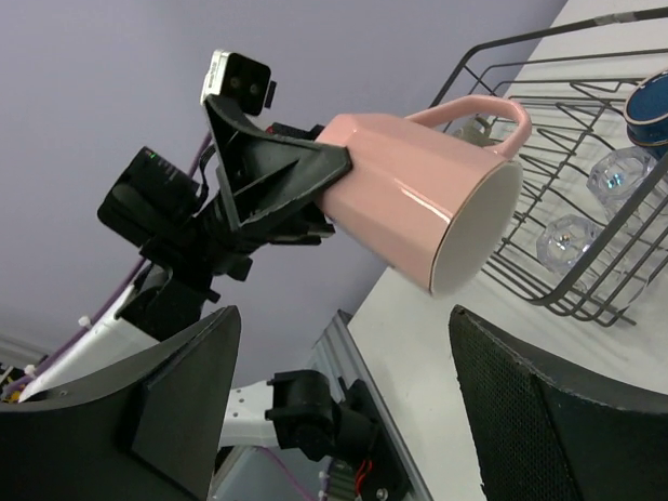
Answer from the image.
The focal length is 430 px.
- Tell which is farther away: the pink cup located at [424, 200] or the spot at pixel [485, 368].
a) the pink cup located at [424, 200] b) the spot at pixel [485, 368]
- a
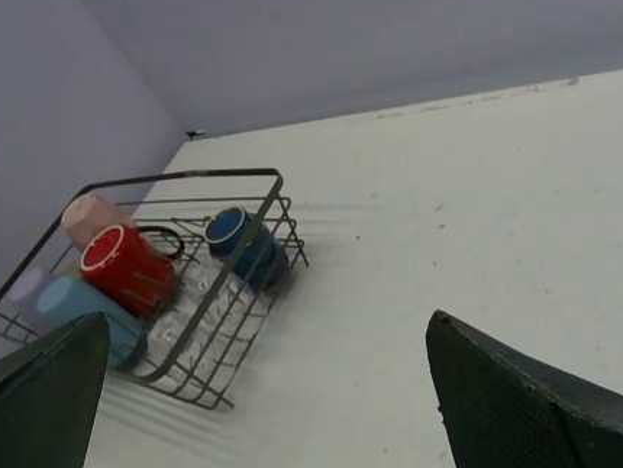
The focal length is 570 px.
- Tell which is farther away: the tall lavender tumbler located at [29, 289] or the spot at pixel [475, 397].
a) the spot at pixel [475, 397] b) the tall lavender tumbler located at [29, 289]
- b
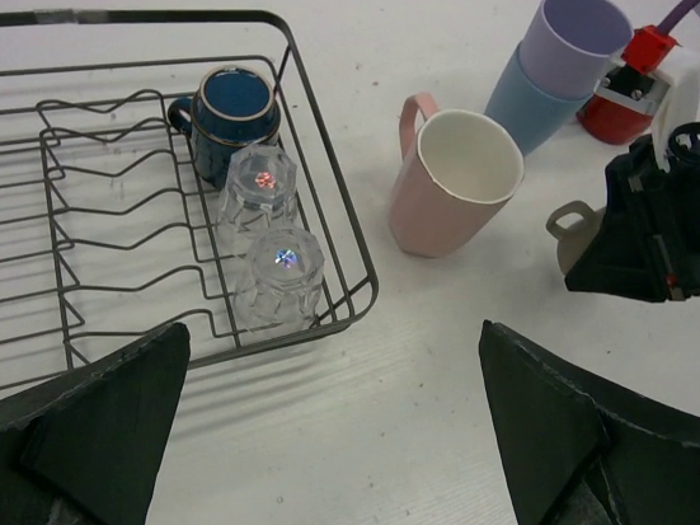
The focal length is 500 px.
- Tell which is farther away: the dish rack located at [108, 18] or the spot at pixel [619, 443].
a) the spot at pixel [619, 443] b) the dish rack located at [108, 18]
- b
